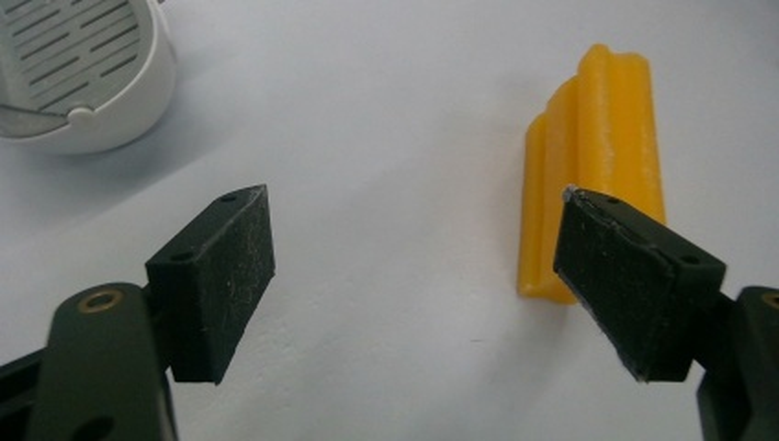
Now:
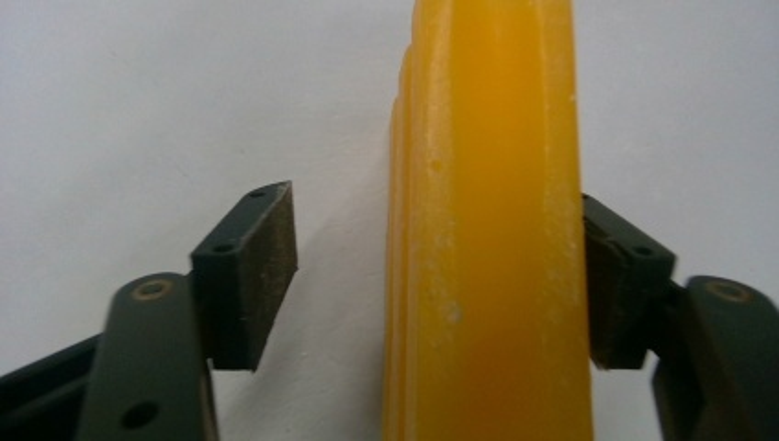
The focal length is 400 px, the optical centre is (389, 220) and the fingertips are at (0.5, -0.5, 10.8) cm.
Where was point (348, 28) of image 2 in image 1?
[506, 80]
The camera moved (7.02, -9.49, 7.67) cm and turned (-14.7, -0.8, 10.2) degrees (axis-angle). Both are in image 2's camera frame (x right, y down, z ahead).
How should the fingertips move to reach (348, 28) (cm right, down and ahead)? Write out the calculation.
Same point in image 1: (506, 80)
Lens distortion: small
With the camera's turn undone = (506, 80) rotated by (14.7, 0.8, -10.2) degrees = (489, -74)
Shift in x = 489 − 348 = 141 px
Pixels from centre = 489 − 389 = 100 px
Depth = (focal length × move right − pixels from centre × move ahead) ÷ shift = (400 × 7.02 − 100 × 7.67) ÷ 141 = (2808 − 767) ÷ 141 = 2041 ÷ 141 = 14.5 cm
Right of the camera = (x − centre x) × depth ÷ focal length = (348 − 389) × 14.5 ÷ 400 = -1.5 cm
Down from the camera = (y − centre y) × depth ÷ focal length = (28 − 220) × 14.5 ÷ 400 = -7.0 cm
From the fingertips = (right, down, depth) − fingertips = (-1.5, -7.0, 14.5) − (0.5, -0.5, 10.8) = (-2.0, -6.5, 3.7) cm
Between the fingers? no
